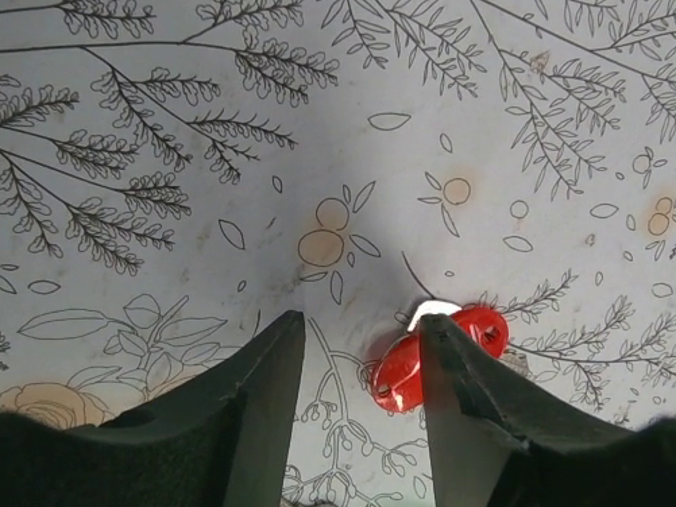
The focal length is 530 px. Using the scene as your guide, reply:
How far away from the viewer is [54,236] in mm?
129

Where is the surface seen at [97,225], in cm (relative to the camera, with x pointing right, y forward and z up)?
(-5.8, 13.1, 0.7)

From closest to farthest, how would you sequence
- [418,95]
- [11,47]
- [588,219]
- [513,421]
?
1. [513,421]
2. [11,47]
3. [418,95]
4. [588,219]

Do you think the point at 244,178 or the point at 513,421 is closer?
the point at 513,421

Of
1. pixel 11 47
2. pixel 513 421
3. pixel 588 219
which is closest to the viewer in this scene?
pixel 513 421

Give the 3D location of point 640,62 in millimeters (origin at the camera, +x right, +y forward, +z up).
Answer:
(90, 150, 57)

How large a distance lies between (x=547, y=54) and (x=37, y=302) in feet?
0.49

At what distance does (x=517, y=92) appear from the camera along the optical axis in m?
0.14

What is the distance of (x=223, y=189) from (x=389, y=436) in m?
0.10

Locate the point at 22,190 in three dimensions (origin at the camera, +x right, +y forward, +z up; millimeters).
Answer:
(-72, 124, 14)

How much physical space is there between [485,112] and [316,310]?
0.241 ft

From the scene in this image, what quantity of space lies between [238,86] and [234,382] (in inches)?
2.84

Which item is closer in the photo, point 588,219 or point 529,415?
point 529,415

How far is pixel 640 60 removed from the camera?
0.490 feet

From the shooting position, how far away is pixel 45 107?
0.393 feet

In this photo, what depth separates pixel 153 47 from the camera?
0.396 ft

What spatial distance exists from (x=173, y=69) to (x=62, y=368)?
3.23 inches

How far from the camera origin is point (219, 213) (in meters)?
0.14

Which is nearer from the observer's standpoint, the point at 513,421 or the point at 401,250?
the point at 513,421

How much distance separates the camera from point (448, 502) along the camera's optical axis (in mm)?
99

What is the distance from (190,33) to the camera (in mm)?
121

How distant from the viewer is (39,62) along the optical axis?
0.383 ft

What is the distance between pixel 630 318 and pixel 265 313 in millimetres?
131
